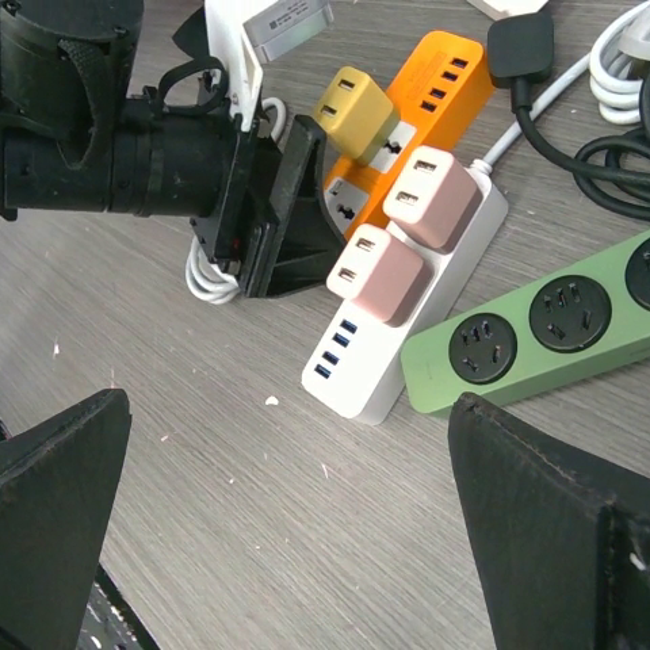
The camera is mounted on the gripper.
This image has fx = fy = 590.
Input: Left or right in the image: which way should the orange power strip be moved to line up with the gripper?
Output: left
Input: Is the gripper's fingertip position short of the yellow plug after moving 4 inches forward? Return a boolean.
Output: true
Input: Name the horizontal direction in the image that the yellow plug should be moved to align with the gripper.
Output: left
